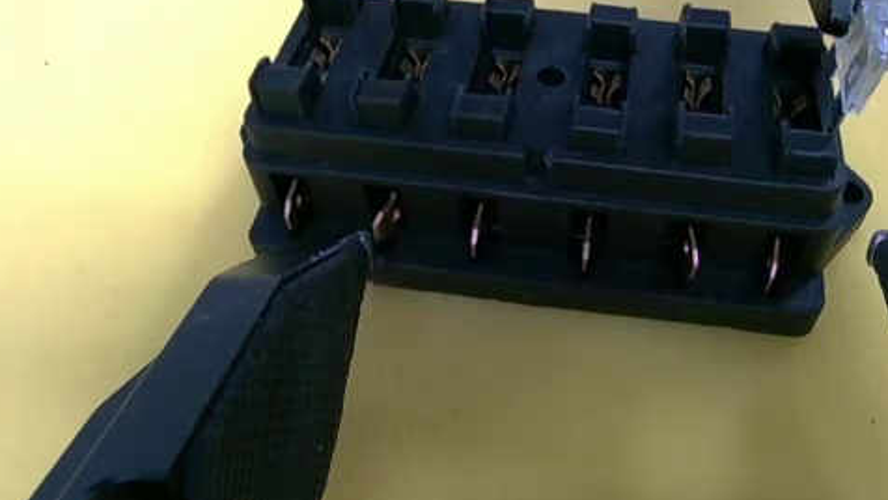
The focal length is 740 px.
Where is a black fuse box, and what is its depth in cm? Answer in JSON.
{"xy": [603, 161], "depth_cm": 10.8}
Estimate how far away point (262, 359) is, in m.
0.069
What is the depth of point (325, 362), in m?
0.085
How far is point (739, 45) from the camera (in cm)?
12.4
